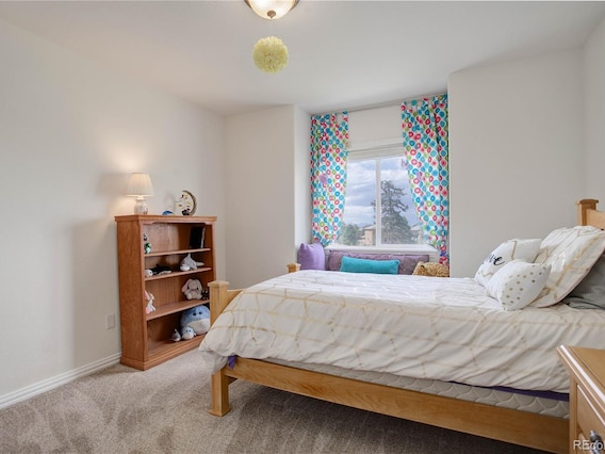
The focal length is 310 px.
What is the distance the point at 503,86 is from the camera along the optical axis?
2.76 meters

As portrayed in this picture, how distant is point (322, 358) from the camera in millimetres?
1610

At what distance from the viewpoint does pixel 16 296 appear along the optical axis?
2.11 meters

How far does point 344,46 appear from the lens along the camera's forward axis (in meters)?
2.46

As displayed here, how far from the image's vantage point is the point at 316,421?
5.96 ft

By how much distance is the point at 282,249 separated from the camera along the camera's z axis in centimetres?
375

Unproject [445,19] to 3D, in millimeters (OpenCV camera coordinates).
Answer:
(1002, -1449, 2149)

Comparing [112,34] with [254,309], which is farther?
[112,34]

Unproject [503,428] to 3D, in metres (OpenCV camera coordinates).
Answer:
(0.87, 0.87, 1.33)

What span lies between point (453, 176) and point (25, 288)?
3.61 m

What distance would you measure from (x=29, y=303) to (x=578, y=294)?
334cm

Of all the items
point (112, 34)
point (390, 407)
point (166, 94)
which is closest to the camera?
point (390, 407)

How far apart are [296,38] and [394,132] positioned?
5.77 ft

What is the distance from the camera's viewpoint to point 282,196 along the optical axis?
12.3 ft

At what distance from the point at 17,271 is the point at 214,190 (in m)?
2.14

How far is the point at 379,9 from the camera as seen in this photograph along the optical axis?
2030mm

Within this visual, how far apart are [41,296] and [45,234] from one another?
45 cm

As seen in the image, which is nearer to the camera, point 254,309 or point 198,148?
point 254,309

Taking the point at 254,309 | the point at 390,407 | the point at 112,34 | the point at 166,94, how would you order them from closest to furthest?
the point at 390,407 → the point at 254,309 → the point at 112,34 → the point at 166,94

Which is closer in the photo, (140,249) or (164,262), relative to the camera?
(140,249)

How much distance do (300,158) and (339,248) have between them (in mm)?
1232

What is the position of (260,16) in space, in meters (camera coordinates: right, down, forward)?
(-0.28, -1.41, 2.05)

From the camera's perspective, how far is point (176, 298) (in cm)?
327
